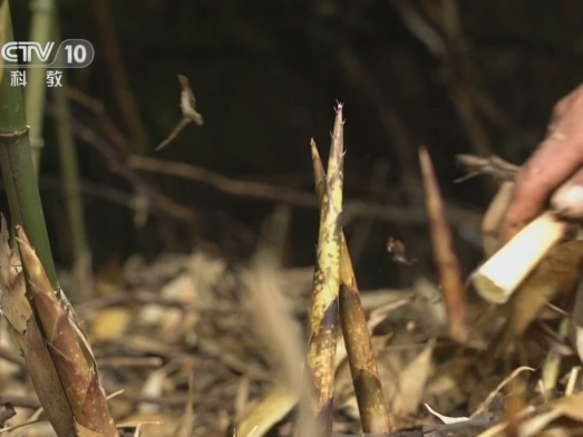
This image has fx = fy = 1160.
the thin branch in background at pixel <298, 195> est. width (inches): 0.4
dist the thin branch in background at pixel <298, 195> to the green bamboo stalk at pixel <71, 176> (inches): 6.2
